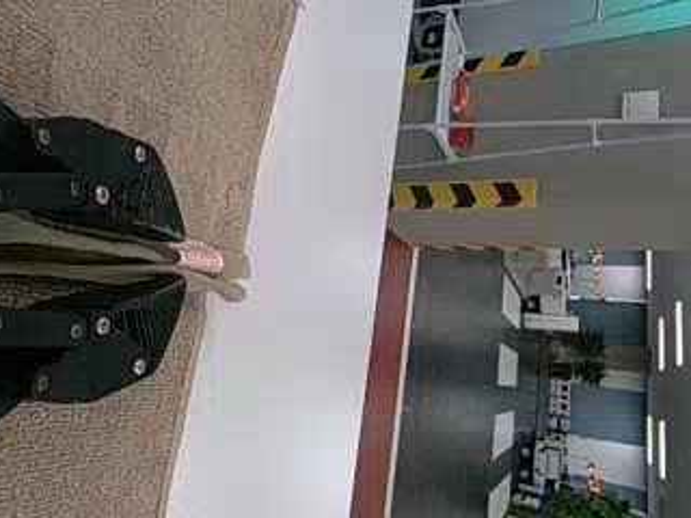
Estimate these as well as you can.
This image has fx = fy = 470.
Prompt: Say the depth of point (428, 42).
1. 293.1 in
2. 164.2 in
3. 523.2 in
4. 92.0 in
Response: 4. 92.0 in

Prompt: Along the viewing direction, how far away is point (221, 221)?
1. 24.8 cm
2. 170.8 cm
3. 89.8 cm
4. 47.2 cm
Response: 1. 24.8 cm

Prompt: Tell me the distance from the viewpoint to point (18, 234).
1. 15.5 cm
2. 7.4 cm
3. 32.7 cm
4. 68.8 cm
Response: 1. 15.5 cm

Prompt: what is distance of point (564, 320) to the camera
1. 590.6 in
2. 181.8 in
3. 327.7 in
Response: 3. 327.7 in

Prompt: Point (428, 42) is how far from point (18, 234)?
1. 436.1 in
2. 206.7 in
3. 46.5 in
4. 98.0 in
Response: 4. 98.0 in

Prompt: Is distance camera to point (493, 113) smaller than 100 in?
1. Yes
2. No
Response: 1. Yes

